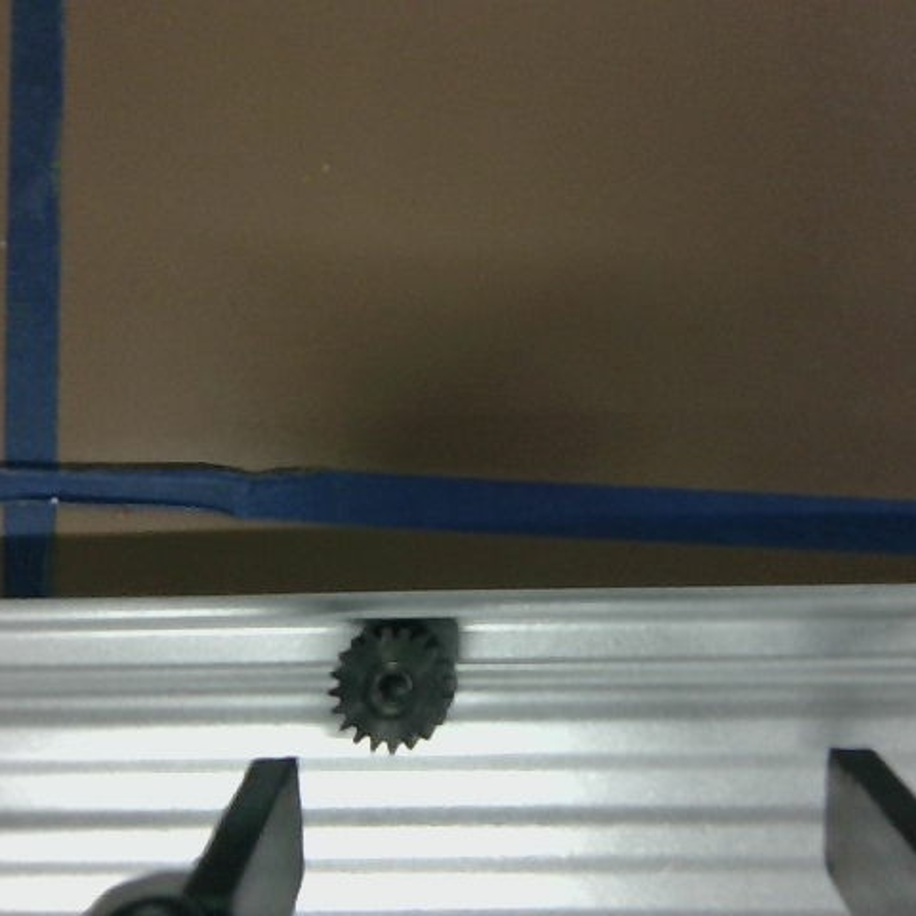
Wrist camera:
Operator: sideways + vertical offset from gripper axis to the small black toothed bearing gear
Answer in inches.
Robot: 1.1in left, 0.7in up.
